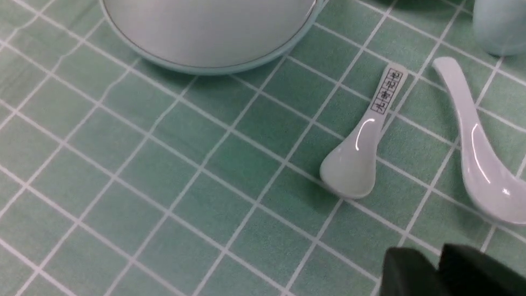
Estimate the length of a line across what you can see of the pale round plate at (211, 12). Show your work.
True span ~ 16.8 cm
Edges: (105, 13), (317, 13)
Span in the image = 317 - 105 = 212 px
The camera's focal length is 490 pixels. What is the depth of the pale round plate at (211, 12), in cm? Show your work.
Depth = focal length * true span / span in the image = 490 * 16.8 / 212 = 38.8 cm
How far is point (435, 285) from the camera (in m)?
0.095
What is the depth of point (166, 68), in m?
0.390
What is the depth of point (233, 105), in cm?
37.8
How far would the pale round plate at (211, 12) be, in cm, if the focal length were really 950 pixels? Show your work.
Depth = focal length * true span / span in the image = 950 * 16.8 / 212 = 75.3 cm
